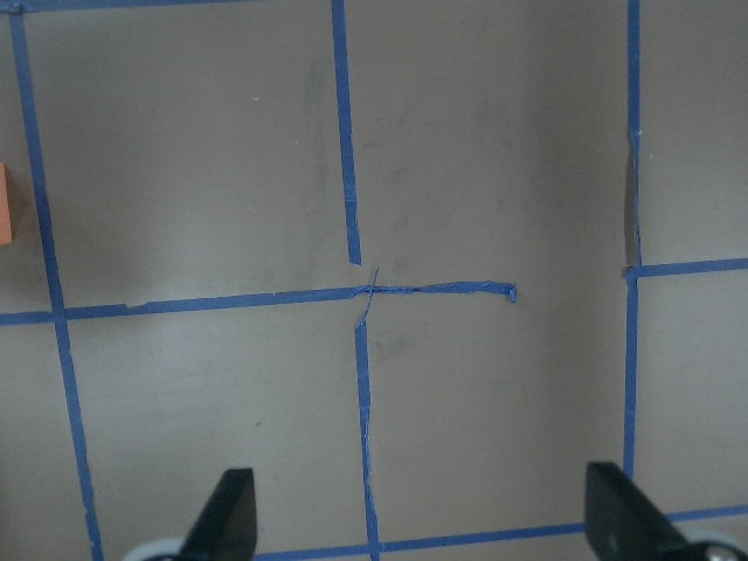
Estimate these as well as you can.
Q1. how far left-right is the orange block relative to the hand
I need it in cm. No need to be exact. Digits only. Positive means left.
A1. +30

Q2. In gripper-forward terms, how far away is the orange block from the tips (cm)? No need to be exact. Digits only.
A2. 27

Q3. Looking at the wrist camera feed, what's the up/down separation between the orange block and the gripper's pointing line (cm)? No need to be exact. Digits only. Use signs: + is up.
A3. +7

